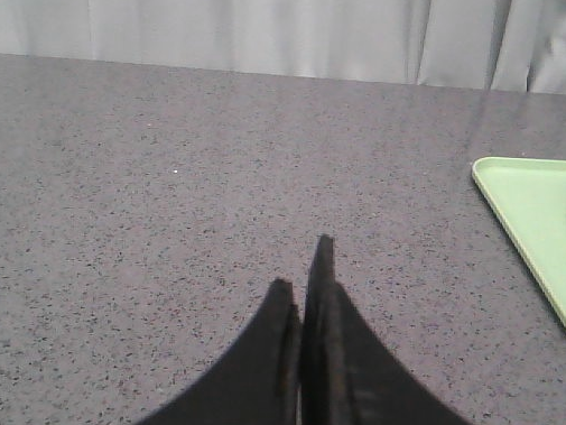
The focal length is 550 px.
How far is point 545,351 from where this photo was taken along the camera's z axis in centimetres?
36.2

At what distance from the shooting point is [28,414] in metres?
0.305

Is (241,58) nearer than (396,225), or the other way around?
(396,225)

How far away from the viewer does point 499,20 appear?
0.720m

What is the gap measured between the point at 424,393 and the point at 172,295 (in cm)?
32.4

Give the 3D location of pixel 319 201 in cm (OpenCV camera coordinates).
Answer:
(3.4, -1.0, 49.7)

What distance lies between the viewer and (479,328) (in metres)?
0.376

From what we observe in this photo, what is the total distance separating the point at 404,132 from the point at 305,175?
0.164m

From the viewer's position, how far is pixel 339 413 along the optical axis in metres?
0.077

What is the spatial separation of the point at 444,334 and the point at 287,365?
302 millimetres

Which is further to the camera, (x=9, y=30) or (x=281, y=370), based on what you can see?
(x=9, y=30)

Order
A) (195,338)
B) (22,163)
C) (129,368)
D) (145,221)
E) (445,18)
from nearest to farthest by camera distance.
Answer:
1. (129,368)
2. (195,338)
3. (145,221)
4. (22,163)
5. (445,18)

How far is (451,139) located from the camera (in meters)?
0.628

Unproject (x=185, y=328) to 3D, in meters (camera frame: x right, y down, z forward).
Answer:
(-0.063, 0.074, 0.362)

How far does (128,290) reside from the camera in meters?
0.386

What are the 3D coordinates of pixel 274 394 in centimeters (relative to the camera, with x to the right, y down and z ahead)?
(-0.1, 2.4, 7.5)

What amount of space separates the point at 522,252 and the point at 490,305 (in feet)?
0.216

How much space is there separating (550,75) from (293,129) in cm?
41.5

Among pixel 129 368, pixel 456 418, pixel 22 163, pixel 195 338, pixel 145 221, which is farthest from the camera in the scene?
pixel 22 163

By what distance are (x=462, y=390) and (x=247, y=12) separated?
21.75 inches

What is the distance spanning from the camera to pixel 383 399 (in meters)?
0.074

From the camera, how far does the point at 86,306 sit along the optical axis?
0.372 m

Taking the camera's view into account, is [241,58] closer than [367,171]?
No
